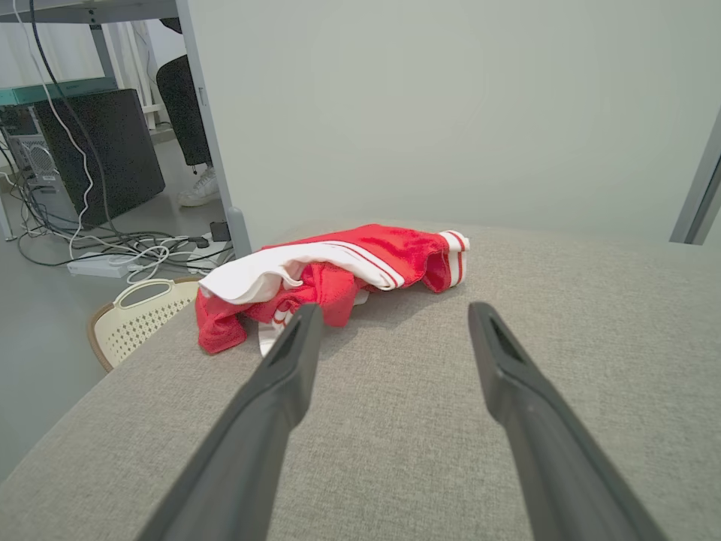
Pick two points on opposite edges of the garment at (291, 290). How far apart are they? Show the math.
Real size ≈ 21.4 cm
Edge pixels: (197, 324), (458, 232)
Size in pixels = sqrt((458 - 197)^2 + (324 - 232)^2) = 277 px
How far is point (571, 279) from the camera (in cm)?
34.4
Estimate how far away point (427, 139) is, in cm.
71.6
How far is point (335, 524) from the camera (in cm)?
17.7
